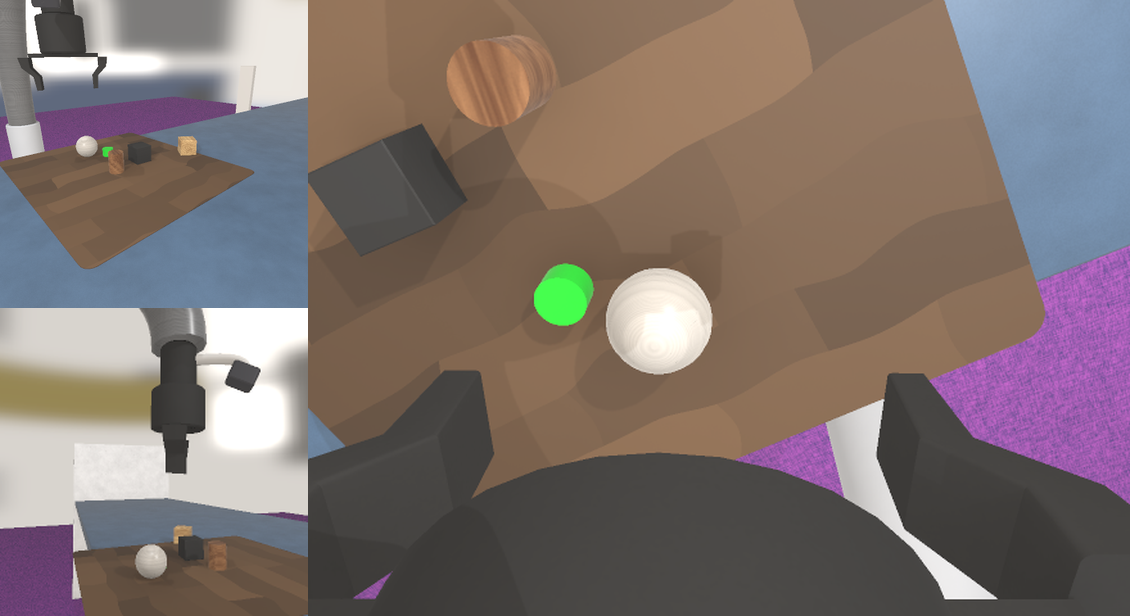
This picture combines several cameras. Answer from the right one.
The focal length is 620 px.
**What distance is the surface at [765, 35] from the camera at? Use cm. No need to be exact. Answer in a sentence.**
It's 23 cm away.

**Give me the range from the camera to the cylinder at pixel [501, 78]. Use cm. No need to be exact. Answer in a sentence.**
I'd estimate 20 cm.

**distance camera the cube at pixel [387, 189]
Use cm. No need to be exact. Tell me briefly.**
Around 22 cm.

